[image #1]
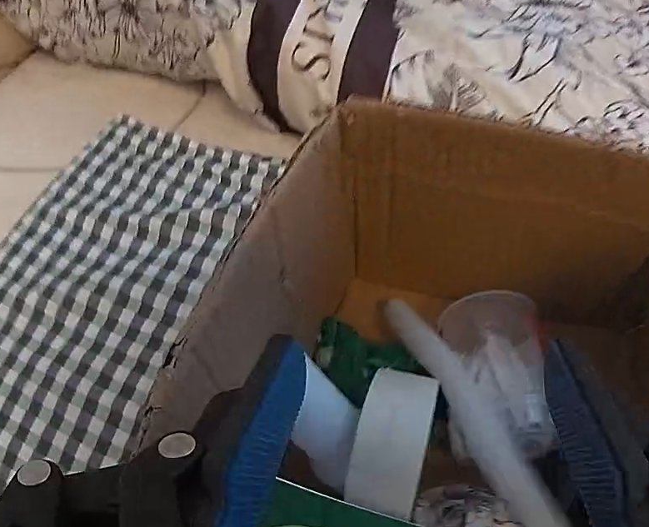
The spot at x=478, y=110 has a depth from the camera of 36.6 centimetres.
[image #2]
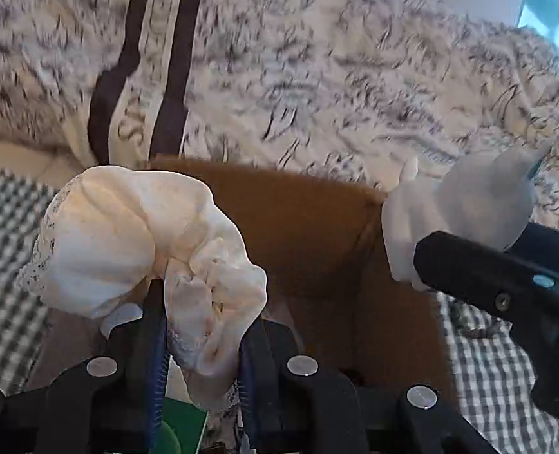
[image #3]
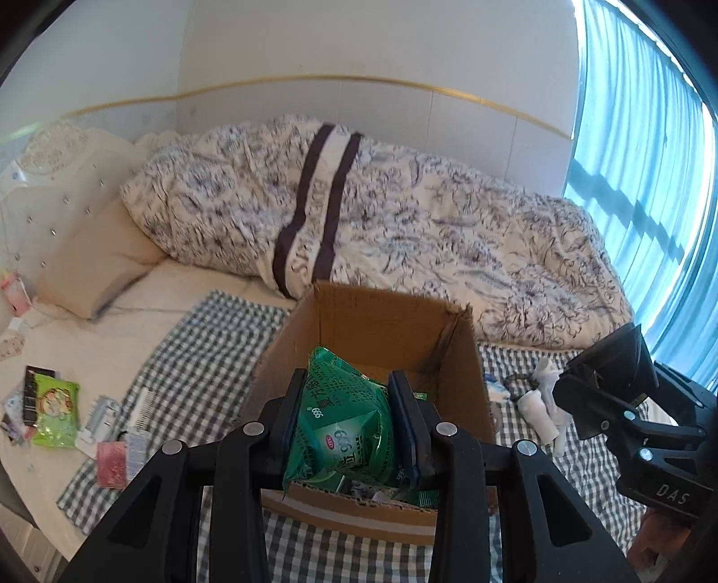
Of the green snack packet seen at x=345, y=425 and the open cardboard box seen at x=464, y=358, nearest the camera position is the green snack packet.
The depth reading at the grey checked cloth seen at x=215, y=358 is 42.8 centimetres.
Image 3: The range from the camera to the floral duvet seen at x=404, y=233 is 67.1 centimetres.
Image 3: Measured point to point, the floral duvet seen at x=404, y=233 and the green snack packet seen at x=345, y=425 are 64.1 centimetres apart.
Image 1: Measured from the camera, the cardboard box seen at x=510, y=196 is 26.2 centimetres away.
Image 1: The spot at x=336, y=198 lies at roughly 27.6 centimetres from the camera.
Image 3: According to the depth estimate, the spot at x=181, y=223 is 57.1 centimetres from the camera.
